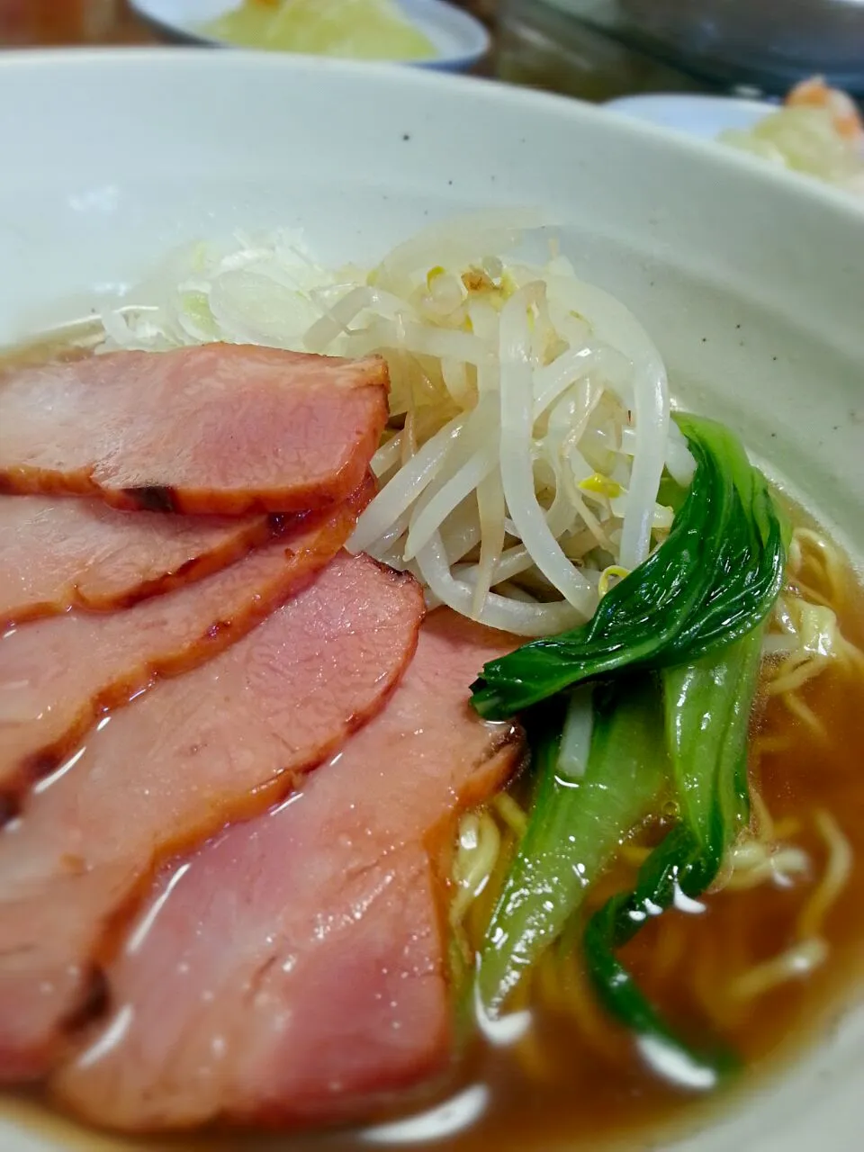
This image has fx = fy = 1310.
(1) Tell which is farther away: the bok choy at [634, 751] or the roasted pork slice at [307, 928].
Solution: The bok choy.
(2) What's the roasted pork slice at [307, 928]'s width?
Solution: My estimate is 3.7cm.
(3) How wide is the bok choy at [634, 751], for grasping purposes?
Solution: 4.0cm, roughly.
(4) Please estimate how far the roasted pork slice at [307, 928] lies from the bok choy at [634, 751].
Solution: Estimated: 5.4cm.
